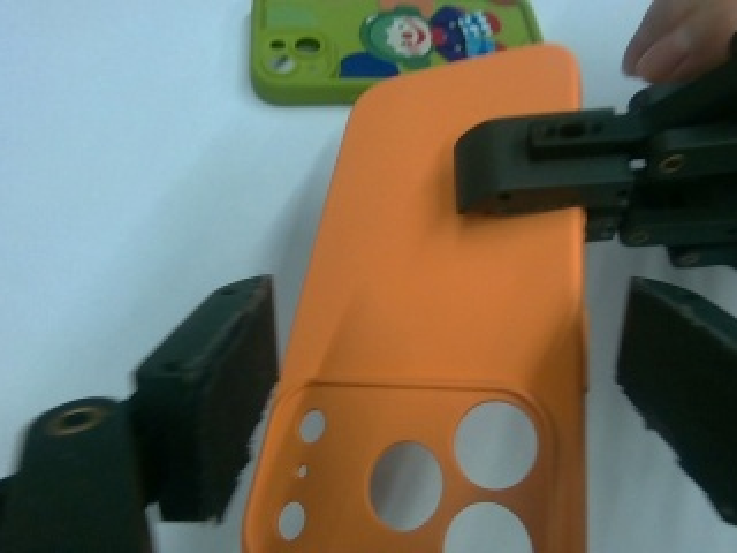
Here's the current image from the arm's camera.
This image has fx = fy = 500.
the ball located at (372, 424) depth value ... can't see any ball
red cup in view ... false
